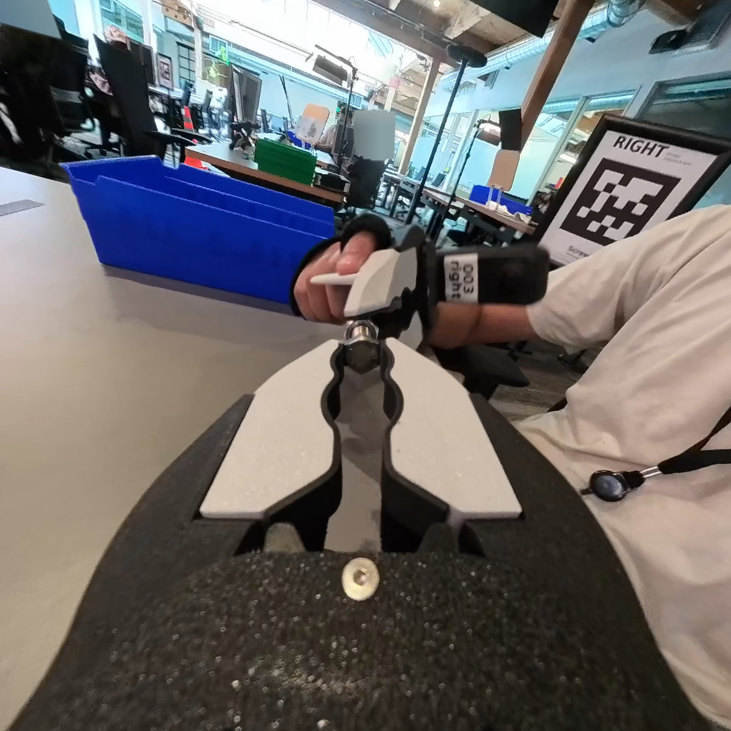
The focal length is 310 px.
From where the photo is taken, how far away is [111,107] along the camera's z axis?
10.561ft

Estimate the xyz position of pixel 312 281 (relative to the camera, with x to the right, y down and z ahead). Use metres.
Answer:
(-0.033, -0.052, 0.190)

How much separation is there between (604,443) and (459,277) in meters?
0.273

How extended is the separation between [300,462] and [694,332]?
42.4 centimetres

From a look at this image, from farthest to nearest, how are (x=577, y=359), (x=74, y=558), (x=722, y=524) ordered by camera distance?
1. (x=577, y=359)
2. (x=722, y=524)
3. (x=74, y=558)

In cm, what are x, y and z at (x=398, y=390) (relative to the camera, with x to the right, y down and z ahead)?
(1.0, 0.8, 9.7)

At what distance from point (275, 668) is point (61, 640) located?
16.5cm

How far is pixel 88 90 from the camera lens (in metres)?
3.136

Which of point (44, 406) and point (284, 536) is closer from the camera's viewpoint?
point (284, 536)

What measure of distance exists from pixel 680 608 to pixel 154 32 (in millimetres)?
8039

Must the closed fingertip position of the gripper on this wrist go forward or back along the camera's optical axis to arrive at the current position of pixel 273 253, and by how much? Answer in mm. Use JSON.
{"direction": "forward", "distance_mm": 237}

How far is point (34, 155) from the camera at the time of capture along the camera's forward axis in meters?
2.711

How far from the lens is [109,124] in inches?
132.64

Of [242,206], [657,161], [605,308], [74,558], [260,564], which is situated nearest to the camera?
[260,564]

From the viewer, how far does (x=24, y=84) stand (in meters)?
2.312

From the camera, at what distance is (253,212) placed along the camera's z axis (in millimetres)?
525

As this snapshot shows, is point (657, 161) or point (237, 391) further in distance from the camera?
point (657, 161)

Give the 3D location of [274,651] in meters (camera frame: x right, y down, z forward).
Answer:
(-0.012, 0.039, 0.042)

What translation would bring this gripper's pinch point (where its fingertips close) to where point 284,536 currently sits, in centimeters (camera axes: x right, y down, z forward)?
(-1.4, 4.2, -8.6)

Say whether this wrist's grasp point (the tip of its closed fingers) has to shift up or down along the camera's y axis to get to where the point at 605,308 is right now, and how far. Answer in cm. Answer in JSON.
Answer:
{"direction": "up", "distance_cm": 6.2}

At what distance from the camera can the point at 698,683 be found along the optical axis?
0.251 meters

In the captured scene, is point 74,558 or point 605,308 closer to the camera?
point 74,558

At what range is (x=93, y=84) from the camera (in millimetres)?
3073

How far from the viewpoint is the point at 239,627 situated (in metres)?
0.044

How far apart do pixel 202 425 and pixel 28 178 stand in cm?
66.2

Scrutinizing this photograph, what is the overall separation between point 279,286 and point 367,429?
0.792 ft

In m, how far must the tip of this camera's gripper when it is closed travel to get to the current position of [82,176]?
0.412
